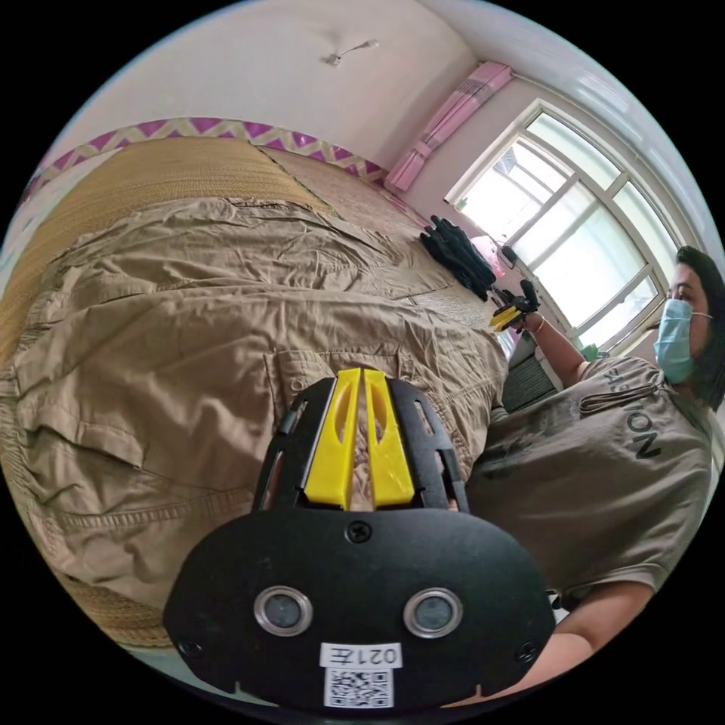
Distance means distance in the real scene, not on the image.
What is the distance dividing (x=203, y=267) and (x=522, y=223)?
3.121m

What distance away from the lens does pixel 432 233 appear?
3.849 feet

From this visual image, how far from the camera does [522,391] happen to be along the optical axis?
2.180 meters

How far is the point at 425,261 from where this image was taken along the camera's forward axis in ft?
3.538

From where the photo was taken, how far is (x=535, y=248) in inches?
71.90

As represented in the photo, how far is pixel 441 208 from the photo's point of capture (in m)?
2.247

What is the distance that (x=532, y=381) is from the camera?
207.5 cm

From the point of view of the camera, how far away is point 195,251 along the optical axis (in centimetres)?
30.6

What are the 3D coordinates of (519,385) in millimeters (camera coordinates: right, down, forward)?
(1854, 190, 2181)

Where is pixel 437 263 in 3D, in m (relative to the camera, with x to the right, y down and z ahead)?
(0.445, -0.666, 1.196)

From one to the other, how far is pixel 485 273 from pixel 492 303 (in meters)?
0.355

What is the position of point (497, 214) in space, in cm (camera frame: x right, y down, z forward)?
(166.2, -196.5, 196.9)

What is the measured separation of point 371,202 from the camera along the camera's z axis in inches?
53.48

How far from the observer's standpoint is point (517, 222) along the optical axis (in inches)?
72.52
